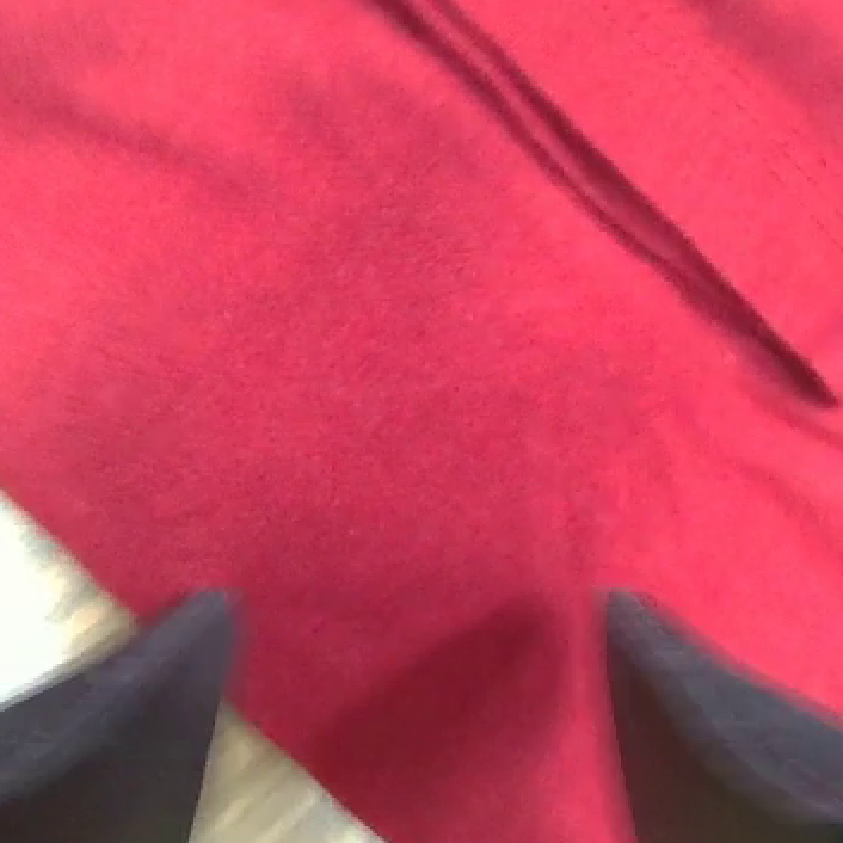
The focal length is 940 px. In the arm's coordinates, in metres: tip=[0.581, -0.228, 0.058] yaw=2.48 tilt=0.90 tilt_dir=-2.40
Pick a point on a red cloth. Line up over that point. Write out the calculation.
Red cloth: pixel (414, 282)
Spot straight below the gripper: (394, 593)
Offset right in the image ≈ 0.003 m
Offset up in the image ≈ 0.056 m
Image right, in the arm's axes = (cos(yaw), sin(yaw)) = (cos(2.48), sin(2.48)) = (-0.789, 0.614)
Image up, in the arm's axes = (-sin(yaw), cos(yaw)) = (-0.614, -0.789)
Move = offset right × image right + offset up × image up = 0.003 × (-0.789, 0.614) + 0.056 × (-0.614, -0.789) = (-0.037, -0.042) m
New position = tip + move = (0.581, -0.228) + (-0.037, -0.042) = (0.544, -0.270) m
Distance to move = √((-0.037)² + (-0.042)²) = 0.056 m
Lined up to begin with (within 0.02 m)? 0.056 ≥ 0.02, so no
